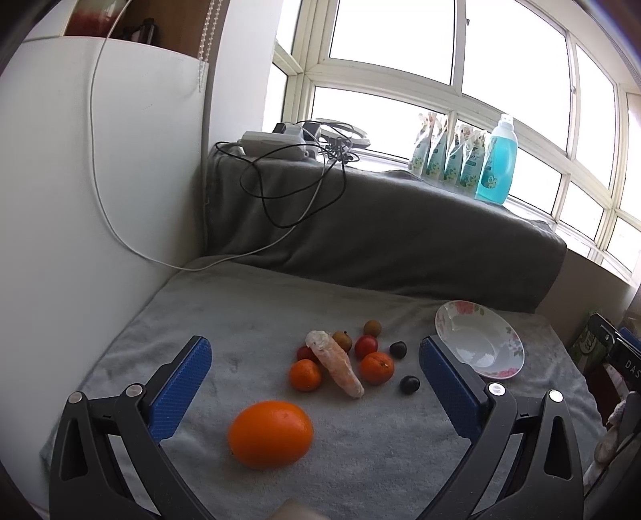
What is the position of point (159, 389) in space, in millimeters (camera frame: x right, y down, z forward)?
(-54, 43, 65)

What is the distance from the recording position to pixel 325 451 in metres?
0.189

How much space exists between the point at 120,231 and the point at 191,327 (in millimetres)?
167

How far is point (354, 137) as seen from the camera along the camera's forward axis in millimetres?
855

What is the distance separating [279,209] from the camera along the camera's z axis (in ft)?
1.407

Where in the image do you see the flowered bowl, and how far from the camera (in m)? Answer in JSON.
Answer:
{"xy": [497, 332], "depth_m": 0.341}

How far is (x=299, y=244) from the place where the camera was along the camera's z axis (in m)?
0.461

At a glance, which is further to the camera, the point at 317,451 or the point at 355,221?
the point at 355,221

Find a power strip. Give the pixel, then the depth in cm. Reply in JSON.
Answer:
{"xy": [273, 142], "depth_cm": 41.3}

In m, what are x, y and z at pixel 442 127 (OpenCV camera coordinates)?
(0.412, -0.449, 0.629)

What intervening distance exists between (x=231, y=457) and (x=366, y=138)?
3.225ft

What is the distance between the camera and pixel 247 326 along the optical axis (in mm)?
327

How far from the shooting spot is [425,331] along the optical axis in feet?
1.177

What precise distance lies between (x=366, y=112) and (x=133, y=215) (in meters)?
1.091

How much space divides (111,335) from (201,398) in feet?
0.558

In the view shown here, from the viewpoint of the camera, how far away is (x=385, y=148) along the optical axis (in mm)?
1052

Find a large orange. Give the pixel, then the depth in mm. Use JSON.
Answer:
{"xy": [271, 434], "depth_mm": 157}

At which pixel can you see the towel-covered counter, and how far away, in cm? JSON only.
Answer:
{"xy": [248, 320], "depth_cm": 33.7}

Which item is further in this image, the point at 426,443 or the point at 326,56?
the point at 326,56

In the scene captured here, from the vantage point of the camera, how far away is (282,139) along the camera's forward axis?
0.411 m

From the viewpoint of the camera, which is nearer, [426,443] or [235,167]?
[426,443]
